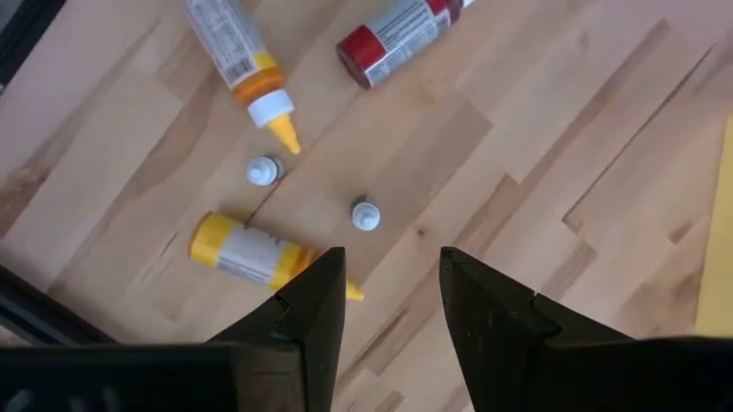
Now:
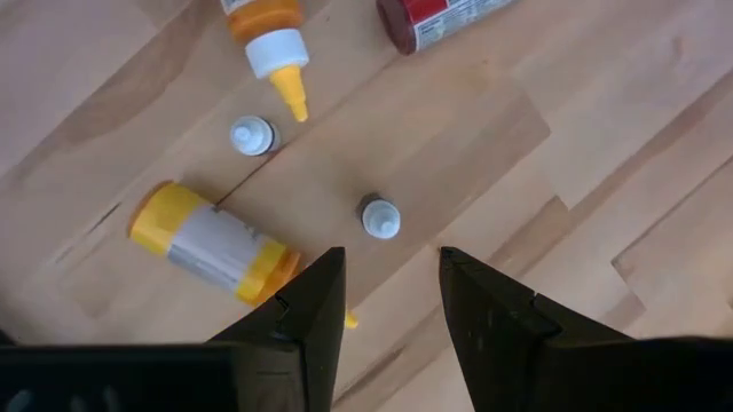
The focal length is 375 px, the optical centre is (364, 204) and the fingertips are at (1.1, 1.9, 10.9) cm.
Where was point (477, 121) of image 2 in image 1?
[431, 129]
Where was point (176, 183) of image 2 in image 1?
[215, 212]
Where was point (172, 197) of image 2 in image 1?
[214, 223]
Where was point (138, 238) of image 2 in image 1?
[195, 255]
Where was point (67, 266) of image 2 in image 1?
[148, 283]
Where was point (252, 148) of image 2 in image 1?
[264, 180]
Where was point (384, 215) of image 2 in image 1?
[365, 213]
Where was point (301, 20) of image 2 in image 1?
[283, 80]
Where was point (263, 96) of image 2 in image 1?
[265, 140]
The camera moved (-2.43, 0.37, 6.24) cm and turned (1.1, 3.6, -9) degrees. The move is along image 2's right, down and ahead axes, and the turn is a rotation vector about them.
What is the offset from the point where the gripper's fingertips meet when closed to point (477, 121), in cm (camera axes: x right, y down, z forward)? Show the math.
In image 1: (431, 129)
Lens distortion: small
Without the rotation = (431, 129) rotated by (-1.1, -3.6, 9) degrees = (417, 147)
Parallax in x = 417 - 477 = -60 px
Pixels from centre = 417 - 364 = 53 px
Depth = (focal length × move right - pixels from centre × move ahead) / parallax = (375 × (-2.43) - 53 × 6.24) / (-60) = (-911.25 - 330.72) / (-60) = -1241.97 / (-60) = 20.7 cm
Right of the camera = (x - centre x) × depth / focal length = (477 - 364) × 20.7 / 375 = 6.2 cm
Down from the camera = (y - centre y) × depth / focal length = (121 - 204) × 20.7 / 375 = -4.6 cm
From the fingertips = (right, down, depth) - fingertips = (6.2, -4.6, 20.7) - (1.1, 1.9, 10.9) = (5.1, -6.5, 9.8) cm
Would closing now pinch that exact spot? no
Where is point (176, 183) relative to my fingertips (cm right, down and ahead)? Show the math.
In image 1: (215, 212)
Lens distortion: small, but the shift is too small to rely on once the turn is undone
Depth by eye ≈ 18.0 cm
Right of the camera = (x - centre x) × depth / focal length = (176 - 364) × 18.0 / 375 = -9.0 cm
Down from the camera = (y - centre y) × depth / focal length = (183 - 204) × 18.0 / 375 = -1.0 cm
From the fingertips = (right, down, depth) - fingertips = (-9.0, -1.0, 18.0) - (1.1, 1.9, 10.9) = (-10.1, -2.9, 7.1) cm
Would closing now pinch that exact spot? no
